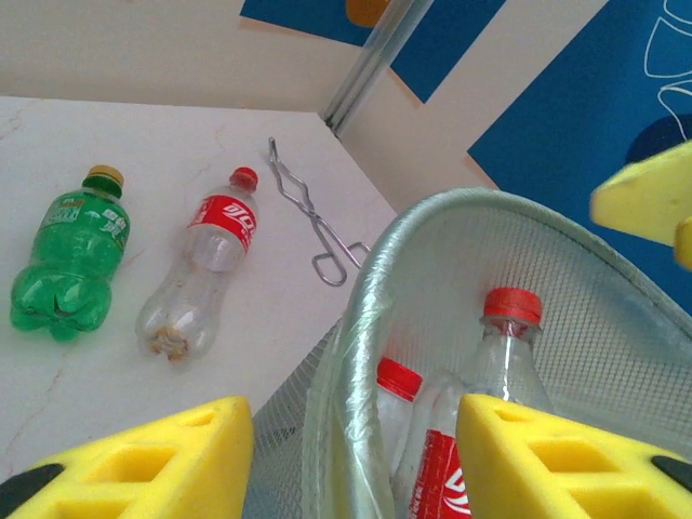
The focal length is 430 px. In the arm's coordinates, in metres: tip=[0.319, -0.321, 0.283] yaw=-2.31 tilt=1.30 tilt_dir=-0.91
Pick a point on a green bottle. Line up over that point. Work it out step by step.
Green bottle: at (61, 292)
Going straight down, the gripper lands: below the image
Offset right in the image ≈ -0.103 m
Offset up in the image ≈ 0.147 m
Image right, in the arm's axes = (cos(yaw), sin(yaw)) = (cos(-2.31), sin(-2.31)) = (-0.674, -0.739)
Image up, in the arm's axes = (-sin(yaw), cos(yaw)) = (0.739, -0.674)
Move = offset right × image right + offset up × image up = -0.103 × (-0.674, -0.739) + 0.147 × (0.739, -0.674) = (0.178, -0.023) m
Target = tip + move = (0.319, -0.321) + (0.178, -0.023) = (0.497, -0.344) m
Distance to move = √(0.178² + (-0.023)²) = 0.179 m
Lined up before moving (within 0.02 m)? 0.179 ≥ 0.02, so no
